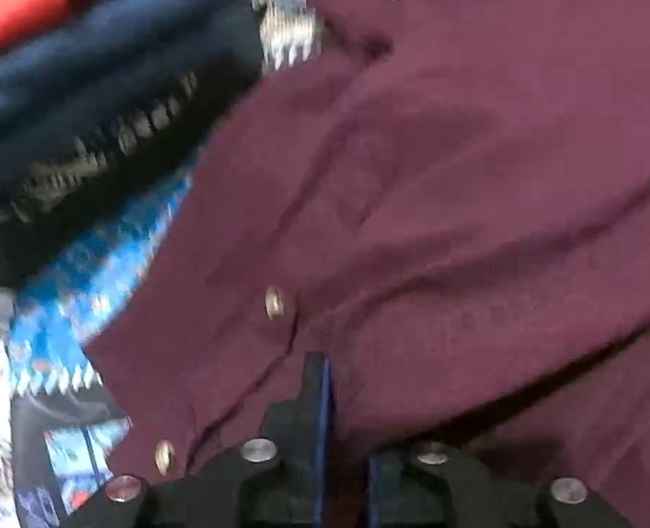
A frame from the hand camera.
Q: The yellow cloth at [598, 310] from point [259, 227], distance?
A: I don't see any yellow cloth in this image.
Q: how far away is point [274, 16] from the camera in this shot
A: Point [274, 16] sits about 302 millimeters away.
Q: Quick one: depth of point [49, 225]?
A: Its depth is about 259 millimeters.
